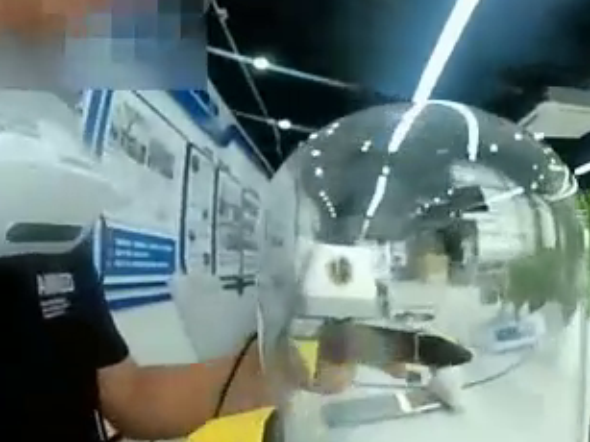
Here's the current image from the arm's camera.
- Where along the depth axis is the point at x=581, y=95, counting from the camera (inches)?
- 119.9 inches.
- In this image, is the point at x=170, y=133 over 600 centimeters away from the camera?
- No.
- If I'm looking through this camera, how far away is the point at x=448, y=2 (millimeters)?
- 2457 millimeters.
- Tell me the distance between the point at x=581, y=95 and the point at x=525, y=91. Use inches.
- 22.2 inches.
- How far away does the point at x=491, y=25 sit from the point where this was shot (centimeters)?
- 263.5 centimeters.
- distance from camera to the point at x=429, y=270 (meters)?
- 0.120 meters.
